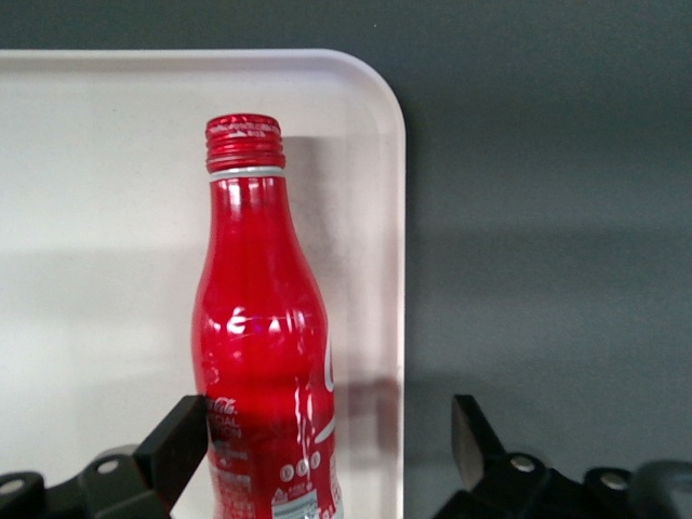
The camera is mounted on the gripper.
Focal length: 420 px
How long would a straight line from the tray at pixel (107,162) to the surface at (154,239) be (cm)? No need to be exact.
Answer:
4 centimeters.
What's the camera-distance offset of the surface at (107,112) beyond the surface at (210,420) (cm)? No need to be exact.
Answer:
4 centimeters.
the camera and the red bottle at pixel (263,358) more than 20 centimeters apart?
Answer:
Nope.
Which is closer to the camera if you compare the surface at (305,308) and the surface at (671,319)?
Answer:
The surface at (305,308).
